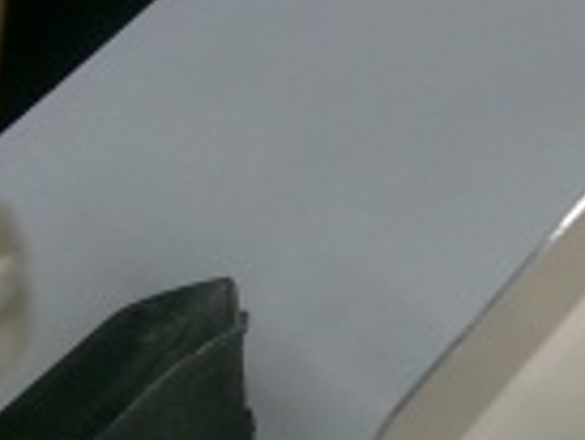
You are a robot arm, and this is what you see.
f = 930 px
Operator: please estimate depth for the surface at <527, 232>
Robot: 260 millimeters or so.
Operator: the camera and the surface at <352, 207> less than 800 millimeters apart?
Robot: Yes
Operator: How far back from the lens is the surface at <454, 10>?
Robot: 352 millimeters or so.
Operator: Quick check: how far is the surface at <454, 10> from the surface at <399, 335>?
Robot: I get 147 millimeters.
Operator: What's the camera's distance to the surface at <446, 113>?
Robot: Depth: 315 millimeters.
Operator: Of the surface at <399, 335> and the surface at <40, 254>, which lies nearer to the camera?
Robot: I'd say the surface at <399, 335>.
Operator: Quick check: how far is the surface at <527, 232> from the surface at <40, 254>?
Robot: About 213 millimeters, straight-line.
